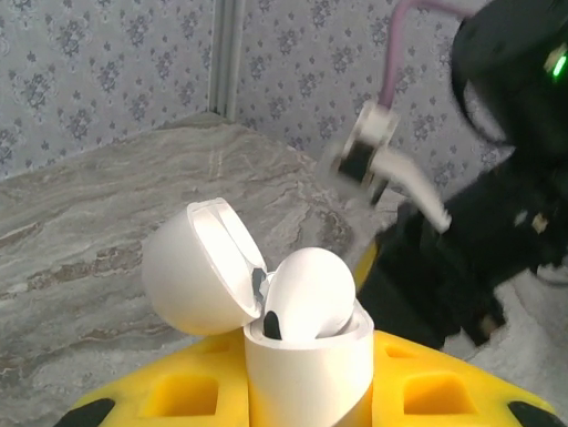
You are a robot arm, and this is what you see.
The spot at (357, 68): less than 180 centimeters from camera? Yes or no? Yes.
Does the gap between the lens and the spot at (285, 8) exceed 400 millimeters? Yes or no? Yes.
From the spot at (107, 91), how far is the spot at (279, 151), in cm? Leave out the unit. 29.8
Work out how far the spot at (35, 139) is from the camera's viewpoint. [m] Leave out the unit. 0.618
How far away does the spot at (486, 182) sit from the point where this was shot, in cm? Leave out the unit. 20.8
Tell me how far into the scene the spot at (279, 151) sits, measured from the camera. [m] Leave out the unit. 0.777
